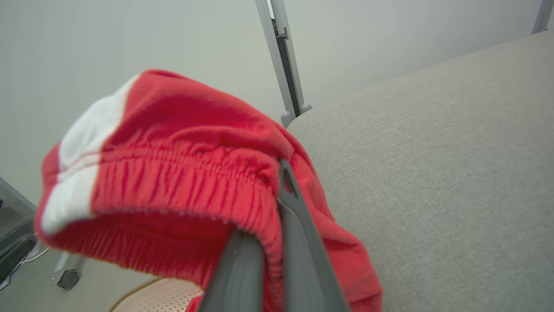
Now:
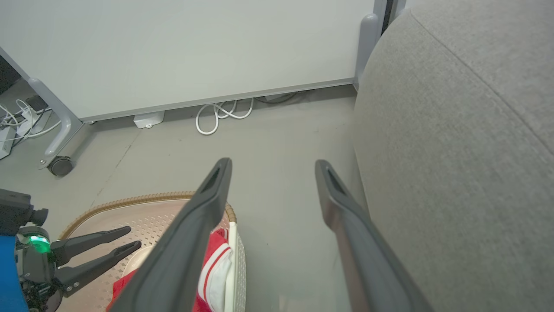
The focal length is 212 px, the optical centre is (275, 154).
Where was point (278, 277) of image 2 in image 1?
out of view
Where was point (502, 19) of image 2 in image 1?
[319, 133]
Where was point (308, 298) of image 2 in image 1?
out of view
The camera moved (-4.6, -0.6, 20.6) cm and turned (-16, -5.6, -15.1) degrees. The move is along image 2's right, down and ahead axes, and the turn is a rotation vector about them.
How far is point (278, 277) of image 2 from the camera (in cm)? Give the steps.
In image 1: out of view, so can't triangulate
Depth by eye ≈ 38.0 cm
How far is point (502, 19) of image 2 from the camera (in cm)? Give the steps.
In image 1: (319, 133)
Lens distortion: too large to triangulate
Depth by eye ≈ 16.0 cm
